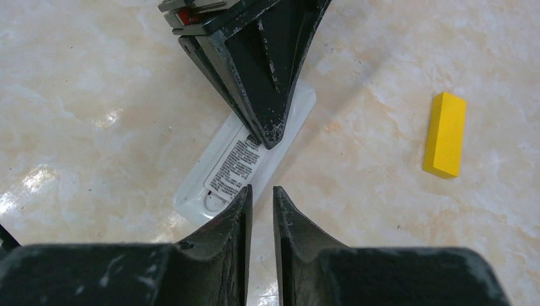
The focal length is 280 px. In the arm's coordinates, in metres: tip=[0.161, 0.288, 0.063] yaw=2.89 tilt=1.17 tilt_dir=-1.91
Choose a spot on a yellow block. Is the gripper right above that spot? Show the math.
Yellow block: at (447, 121)
Where the gripper would land: (248, 204)
Gap right in the picture: about 0.171 m
Gap up in the picture: about 0.075 m
Picture right, in the arm's axes = (cos(yaw), sin(yaw)) = (cos(2.89), sin(2.89)) = (-0.969, 0.249)
Picture up, in the arm's axes = (-sin(yaw), cos(yaw)) = (-0.249, -0.969)
Move = gap right * picture right + gap up * picture up = 0.171 * (-0.969, 0.249) + 0.075 * (-0.249, -0.969) = (-0.184, -0.030) m
New position = tip + move = (0.161, 0.288) + (-0.184, -0.030) = (-0.023, 0.258) m
Distance to move = sqrt((-0.184)^2 + (-0.030)^2) = 0.186 m
Lined up (within 0.02 m)? 0.186 >= 0.02, so no
